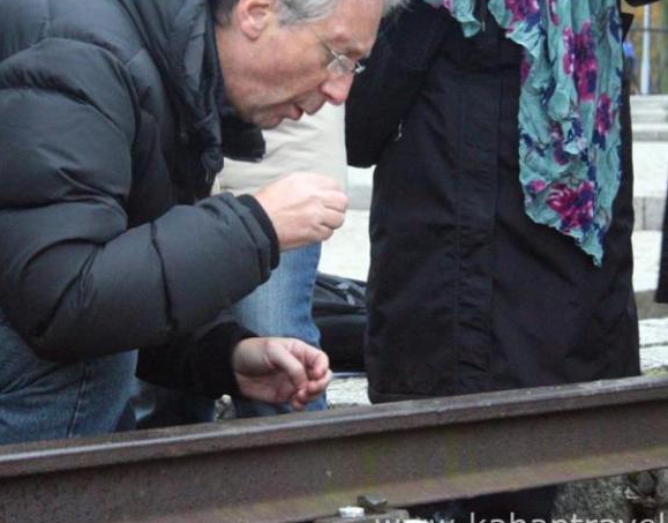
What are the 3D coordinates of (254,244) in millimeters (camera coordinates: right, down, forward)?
(-137, -30, 5236)

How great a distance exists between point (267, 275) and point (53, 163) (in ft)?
1.81

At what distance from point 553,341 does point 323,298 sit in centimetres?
226

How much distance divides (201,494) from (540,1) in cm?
177

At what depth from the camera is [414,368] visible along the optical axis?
7.00m

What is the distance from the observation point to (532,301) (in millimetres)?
6893

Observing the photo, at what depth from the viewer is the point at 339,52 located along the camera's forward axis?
559 centimetres

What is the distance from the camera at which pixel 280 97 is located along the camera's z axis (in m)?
5.63

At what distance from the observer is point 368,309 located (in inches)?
285

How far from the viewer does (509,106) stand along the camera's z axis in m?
6.88

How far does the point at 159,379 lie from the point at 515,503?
955 mm

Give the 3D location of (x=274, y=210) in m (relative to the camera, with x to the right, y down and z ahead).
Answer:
(-0.11, -0.09, 5.35)

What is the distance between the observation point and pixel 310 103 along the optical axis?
5727 mm

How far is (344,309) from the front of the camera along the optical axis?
9.05m

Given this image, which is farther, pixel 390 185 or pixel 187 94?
pixel 390 185

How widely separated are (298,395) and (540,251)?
3.89ft

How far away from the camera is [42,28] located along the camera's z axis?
17.0ft

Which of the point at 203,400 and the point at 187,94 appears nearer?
the point at 187,94

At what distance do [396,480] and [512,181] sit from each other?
1144mm

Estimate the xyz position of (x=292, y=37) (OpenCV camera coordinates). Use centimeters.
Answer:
(-8, -41, 552)

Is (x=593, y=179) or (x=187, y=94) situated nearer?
(x=187, y=94)
